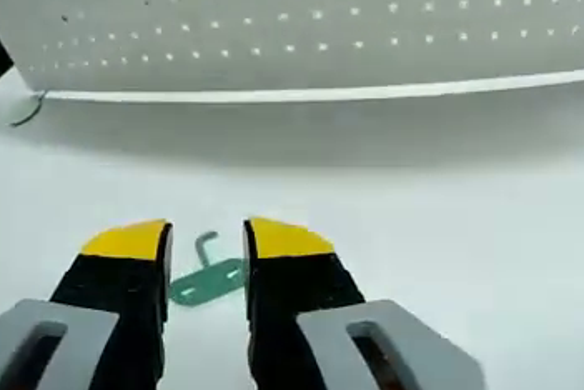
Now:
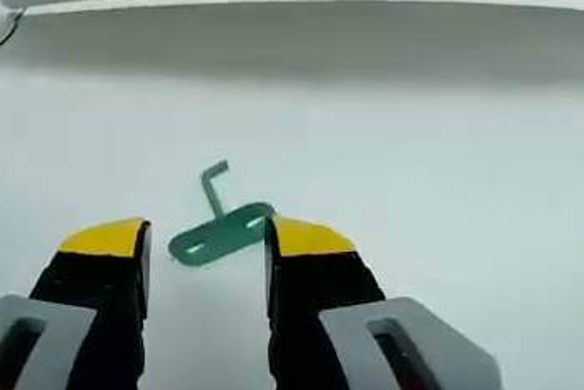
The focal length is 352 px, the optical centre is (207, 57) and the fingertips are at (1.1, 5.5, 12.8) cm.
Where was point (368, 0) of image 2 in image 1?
[363, 99]
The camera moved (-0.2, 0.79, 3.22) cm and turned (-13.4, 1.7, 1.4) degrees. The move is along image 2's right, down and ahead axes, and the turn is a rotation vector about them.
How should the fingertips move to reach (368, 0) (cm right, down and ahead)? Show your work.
Same point in image 1: (363, 99)
Lens distortion: too large to triangulate
Depth ≈ 21.0 cm
Right of the camera ≈ 10.5 cm
Down from the camera ≈ -3.7 cm
Offset = (right, down, depth) − fingertips = (10.5, -3.7, 21.0) − (1.1, 5.5, 12.8) = (9.4, -9.2, 8.2) cm
Would the fingertips close on that exact spot? no
